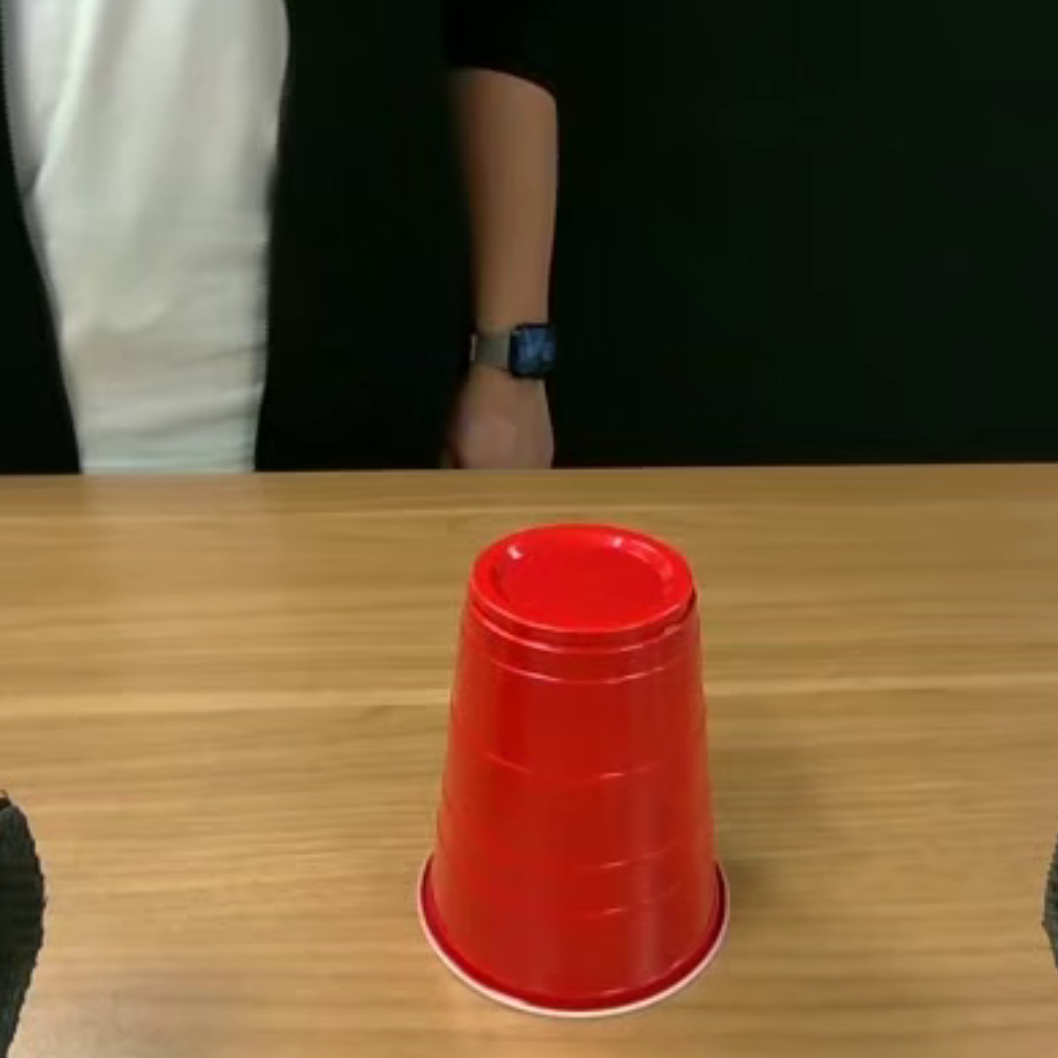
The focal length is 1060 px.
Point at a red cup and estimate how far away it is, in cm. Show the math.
Pixel: (571, 891)
Endpoints: (572, 527), (572, 1015)
Apparent span = 1015 - 527 = 488 px
Actual span: about 13.7 cm
Distance from the camera = focal length * actual span / apparent span = 1060 * 13.7 / 488 = 29.8 cm
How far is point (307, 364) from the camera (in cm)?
67.3
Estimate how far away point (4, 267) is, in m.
0.623
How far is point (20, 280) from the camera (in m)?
0.627
